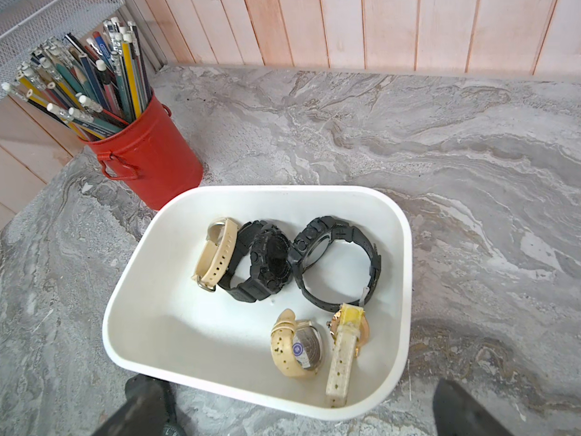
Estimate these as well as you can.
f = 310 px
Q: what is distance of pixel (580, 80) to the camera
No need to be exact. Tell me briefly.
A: 35 cm.
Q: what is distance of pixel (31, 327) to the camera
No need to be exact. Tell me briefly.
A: 39 cm.
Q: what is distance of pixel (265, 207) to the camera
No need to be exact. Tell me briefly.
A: 32 cm.
